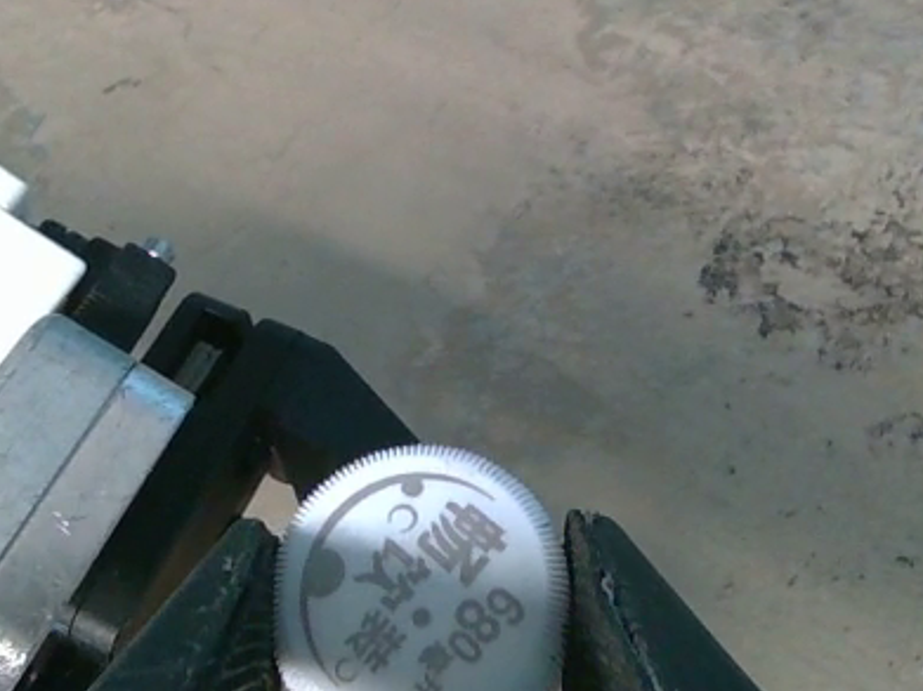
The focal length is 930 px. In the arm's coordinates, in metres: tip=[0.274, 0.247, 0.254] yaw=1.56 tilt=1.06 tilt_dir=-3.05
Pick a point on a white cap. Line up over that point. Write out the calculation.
White cap: at (423, 574)
Going straight down, the gripper lands at: (425, 566)
Offset right in the image ≈ 0.001 m
Offset up in the image ≈ -0.003 m
Image right, in the arm's axes = (cos(yaw), sin(yaw)) = (cos(1.56), sin(1.56)) = (0.011, 1.000)
Image up, in the arm's axes = (-sin(yaw), cos(yaw)) = (-1.000, 0.011)
Move = offset right * image right + offset up * image up = 0.001 * (0.011, 1.000) + (-0.003) * (-1.000, 0.011) = (0.003, 0.001) m
New position = tip + move = (0.274, 0.247) + (0.003, 0.001) = (0.277, 0.248) m
Length of the move = sqrt(0.003^2 + 0.001^2) = 0.003 m
Lined up before moving (within 0.02 m)? 0.003 < 0.02, so yes
